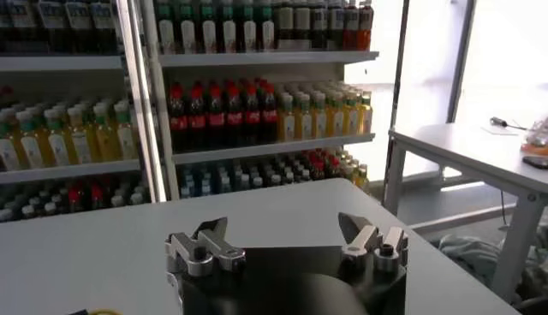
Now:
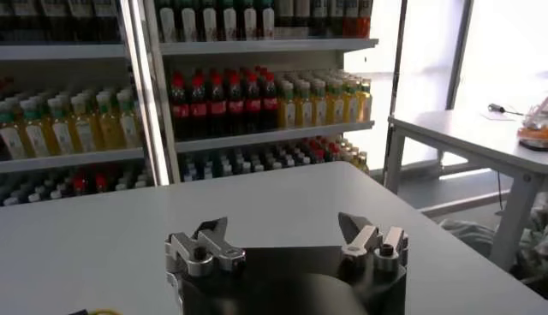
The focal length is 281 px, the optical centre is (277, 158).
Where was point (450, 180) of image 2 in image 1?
[453, 192]
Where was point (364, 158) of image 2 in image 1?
[364, 171]
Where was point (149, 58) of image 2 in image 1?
[147, 70]
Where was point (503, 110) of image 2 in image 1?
[505, 124]
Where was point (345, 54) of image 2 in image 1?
[346, 66]
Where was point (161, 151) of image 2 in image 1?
[158, 164]
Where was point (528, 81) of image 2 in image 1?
[529, 94]
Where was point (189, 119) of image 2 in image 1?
[187, 131]
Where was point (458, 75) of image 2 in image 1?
[459, 88]
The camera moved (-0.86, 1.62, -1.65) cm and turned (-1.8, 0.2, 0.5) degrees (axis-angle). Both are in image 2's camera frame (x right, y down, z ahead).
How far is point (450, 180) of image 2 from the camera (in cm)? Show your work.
Same point in image 1: (453, 192)
Lens distortion: small
Corrected for the turn = (453, 192) rotated by (1.8, -0.2, -0.5) degrees = (451, 181)
Parallax in x = 451 − 450 = 1 px, too small to triangulate
Depth ≈ 227.9 cm
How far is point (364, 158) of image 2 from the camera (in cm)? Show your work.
Same point in image 1: (364, 171)
Lens distortion: small
Corrected for the turn = (364, 171) rotated by (1.8, -0.2, -0.5) degrees = (363, 161)
Parallax in y = 161 − 158 = 3 px, too small to triangulate
Depth ≈ 132.3 cm
